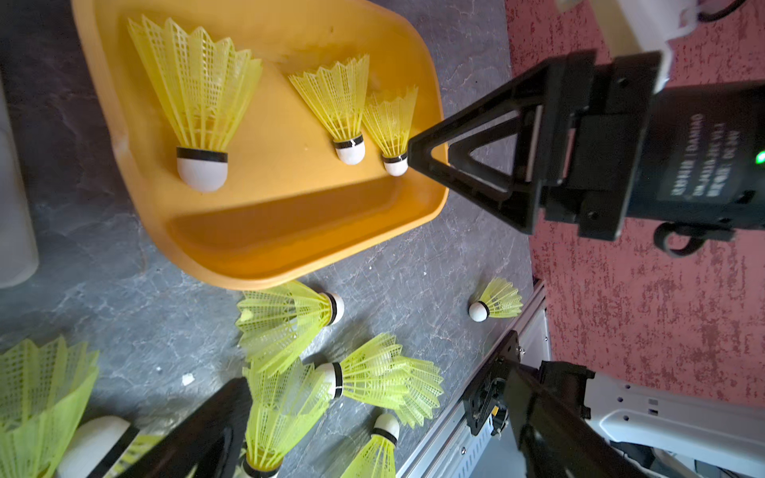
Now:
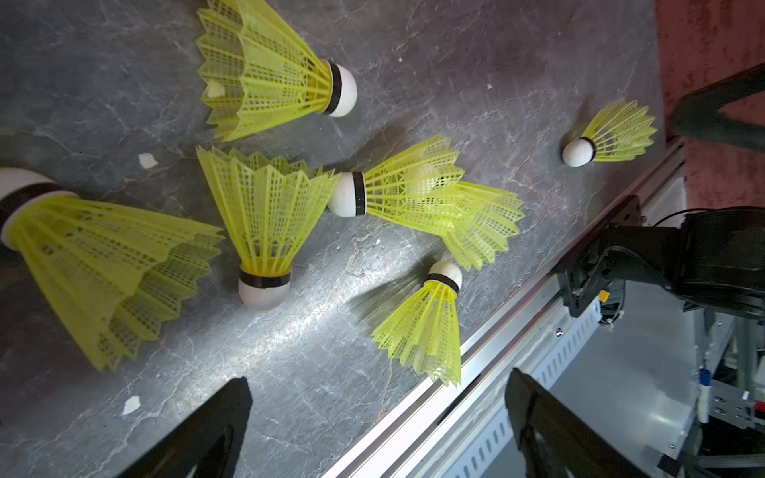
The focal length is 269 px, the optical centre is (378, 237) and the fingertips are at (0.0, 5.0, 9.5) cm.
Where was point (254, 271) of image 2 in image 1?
[259, 468]
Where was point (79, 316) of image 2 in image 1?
out of view
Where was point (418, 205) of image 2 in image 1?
[378, 385]
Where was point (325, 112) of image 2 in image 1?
[324, 326]
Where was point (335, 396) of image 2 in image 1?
out of view
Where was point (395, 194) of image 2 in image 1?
[363, 378]
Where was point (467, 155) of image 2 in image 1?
[407, 324]
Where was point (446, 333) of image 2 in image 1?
[386, 475]
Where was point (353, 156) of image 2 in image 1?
[332, 342]
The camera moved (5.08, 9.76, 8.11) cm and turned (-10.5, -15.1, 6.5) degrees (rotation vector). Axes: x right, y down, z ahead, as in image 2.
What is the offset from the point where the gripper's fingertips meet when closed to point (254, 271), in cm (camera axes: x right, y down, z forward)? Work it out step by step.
Match in image 1: (259, 468)
Lens distortion: small, but non-square pixels can throw off triangulation
Depth ≈ 13.7 cm
Right of the camera = (x - centre x) * depth / focal length = (254 - 378) * 13.7 / 269 = -6.3 cm
Down from the camera = (y - centre y) * depth / focal length = (271 - 237) * 13.7 / 269 = 1.7 cm
From the fingertips = (right, down, depth) - fingertips = (-6.3, 1.7, 13.7) - (0.0, 5.0, 9.5) = (-6.3, -3.3, 4.2) cm
Between the fingers? no
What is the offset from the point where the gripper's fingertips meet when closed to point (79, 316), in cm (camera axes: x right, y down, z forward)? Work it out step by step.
Match in image 1: out of view, so can't triangulate
Depth ≈ 8.9 cm
Right of the camera ≈ -10.0 cm
Down from the camera ≈ 2.5 cm
From the fingertips = (right, down, depth) - fingertips = (-10.0, 2.5, 8.9) - (0.0, 5.0, 9.5) = (-10.0, -2.5, -0.6) cm
Between the fingers? no
